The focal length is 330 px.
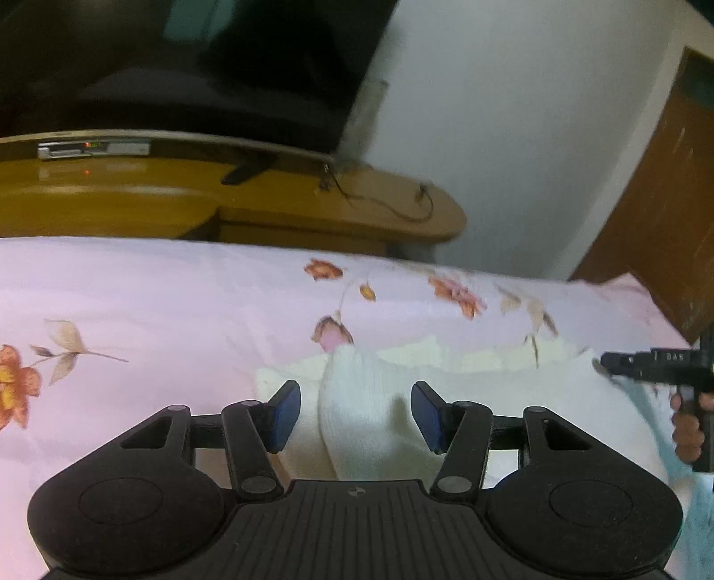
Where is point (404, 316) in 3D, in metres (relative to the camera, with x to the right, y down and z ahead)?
(0.037, 0.004, 0.274)

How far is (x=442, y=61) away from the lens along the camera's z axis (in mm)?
783

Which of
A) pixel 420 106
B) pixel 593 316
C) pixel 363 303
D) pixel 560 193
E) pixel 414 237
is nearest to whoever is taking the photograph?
pixel 363 303

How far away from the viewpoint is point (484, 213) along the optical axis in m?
1.26

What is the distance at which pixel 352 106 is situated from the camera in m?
0.60

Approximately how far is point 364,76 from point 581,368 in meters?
0.64

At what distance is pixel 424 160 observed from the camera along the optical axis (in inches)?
40.35

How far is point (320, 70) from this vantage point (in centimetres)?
52.4

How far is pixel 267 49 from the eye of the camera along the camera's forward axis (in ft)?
1.51

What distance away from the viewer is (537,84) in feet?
2.94

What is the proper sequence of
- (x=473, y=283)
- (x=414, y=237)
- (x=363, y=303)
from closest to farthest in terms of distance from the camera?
(x=363, y=303)
(x=473, y=283)
(x=414, y=237)

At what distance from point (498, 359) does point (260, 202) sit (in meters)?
0.45

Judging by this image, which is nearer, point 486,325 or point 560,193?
point 486,325

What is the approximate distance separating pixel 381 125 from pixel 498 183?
0.56 meters

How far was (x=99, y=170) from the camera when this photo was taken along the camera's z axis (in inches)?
17.76

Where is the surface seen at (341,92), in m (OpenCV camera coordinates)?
(-0.039, -0.440, 0.571)

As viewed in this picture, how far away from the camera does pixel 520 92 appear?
0.91 metres

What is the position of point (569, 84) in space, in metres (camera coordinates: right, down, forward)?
(0.833, -0.905, 0.906)

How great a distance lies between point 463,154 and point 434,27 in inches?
18.59

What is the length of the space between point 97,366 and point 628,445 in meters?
0.45

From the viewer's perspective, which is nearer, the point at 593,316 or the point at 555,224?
the point at 593,316

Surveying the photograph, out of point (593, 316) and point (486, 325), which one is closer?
point (486, 325)

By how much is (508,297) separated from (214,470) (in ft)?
1.23
